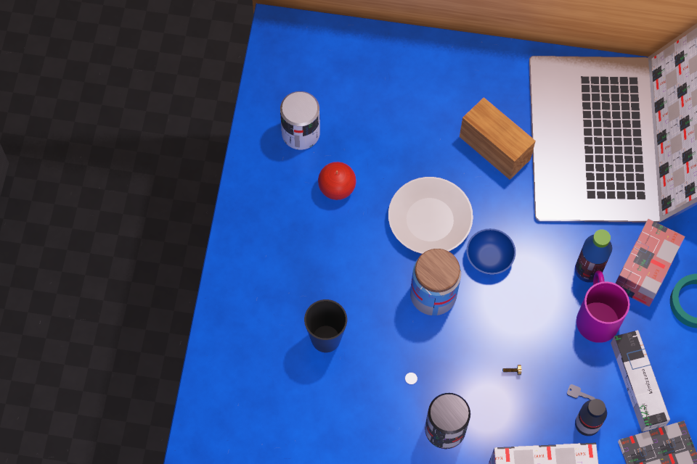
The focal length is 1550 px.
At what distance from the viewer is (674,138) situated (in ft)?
9.668

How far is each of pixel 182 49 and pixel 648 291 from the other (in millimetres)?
1505

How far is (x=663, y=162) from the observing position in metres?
2.965

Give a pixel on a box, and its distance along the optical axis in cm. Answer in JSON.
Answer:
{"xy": [640, 380], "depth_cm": 278.8}

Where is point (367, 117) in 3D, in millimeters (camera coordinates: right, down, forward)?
(38, -225, 3033)

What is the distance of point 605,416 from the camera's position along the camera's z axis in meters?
2.725

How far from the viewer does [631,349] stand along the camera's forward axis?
281.1 cm

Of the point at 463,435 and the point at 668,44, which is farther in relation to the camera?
the point at 668,44

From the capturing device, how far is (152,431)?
3.474 metres

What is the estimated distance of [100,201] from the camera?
12.100ft

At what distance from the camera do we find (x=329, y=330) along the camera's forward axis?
2.858 m

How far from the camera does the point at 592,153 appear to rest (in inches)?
117.83

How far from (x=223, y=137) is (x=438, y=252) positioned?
3.645ft

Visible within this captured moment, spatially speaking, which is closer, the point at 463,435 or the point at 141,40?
the point at 463,435

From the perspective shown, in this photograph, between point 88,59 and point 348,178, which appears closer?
point 348,178

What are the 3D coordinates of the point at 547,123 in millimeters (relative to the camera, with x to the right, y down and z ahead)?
(387, -211, 3018)

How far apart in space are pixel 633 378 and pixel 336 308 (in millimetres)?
548

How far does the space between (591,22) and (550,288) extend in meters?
0.541
